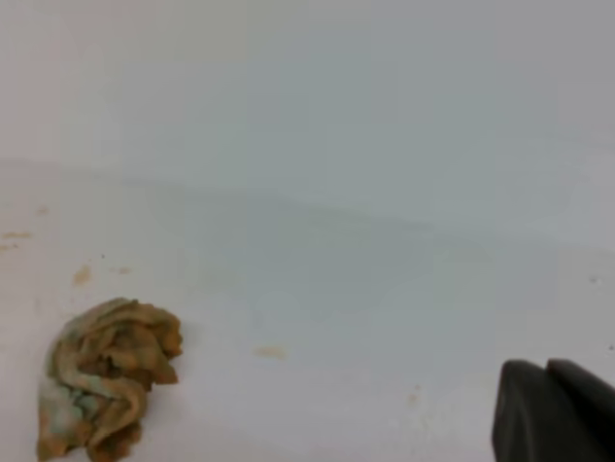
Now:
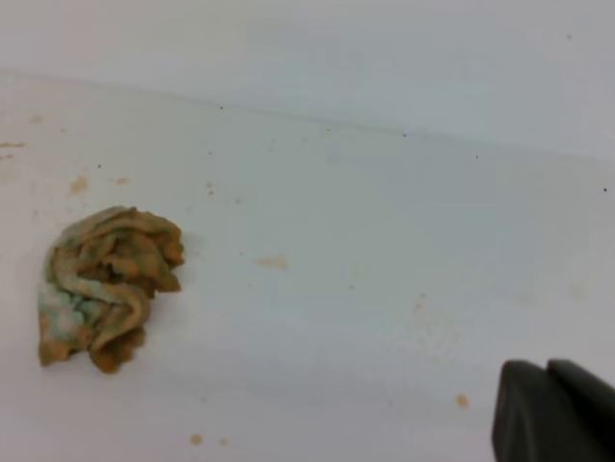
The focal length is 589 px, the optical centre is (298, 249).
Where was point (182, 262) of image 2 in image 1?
[180, 352]
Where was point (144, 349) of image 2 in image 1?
[140, 445]
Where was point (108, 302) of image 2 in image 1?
[107, 397]
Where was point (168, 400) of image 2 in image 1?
out of view
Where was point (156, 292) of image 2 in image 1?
[154, 384]
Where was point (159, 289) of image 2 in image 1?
[157, 381]
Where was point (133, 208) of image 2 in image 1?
[135, 300]
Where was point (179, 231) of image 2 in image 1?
[178, 322]
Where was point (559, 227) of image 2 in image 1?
[547, 314]
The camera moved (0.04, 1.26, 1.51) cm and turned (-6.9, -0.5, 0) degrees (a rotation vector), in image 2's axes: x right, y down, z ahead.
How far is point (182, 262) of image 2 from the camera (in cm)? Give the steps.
Match in image 1: (180, 352)
Lens distortion: small
Corrected for the turn = (180, 352) rotated by (6.9, 0.5, 0) degrees = (187, 280)
Shift in y = 280 - 262 = 18 px
Pixels from centre = 280 - 249 = 31 px
Depth = (focal length × move down - pixels from centre × move ahead) / shift = (589 × 1.26 - 31 × 1.51) / 18 = (742.14 - 46.81) / 18 = 695.33 / 18 = 38.6 cm
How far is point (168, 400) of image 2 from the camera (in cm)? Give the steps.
Match in image 1: out of view, so can't triangulate
Depth by eye ≈ 31.1 cm
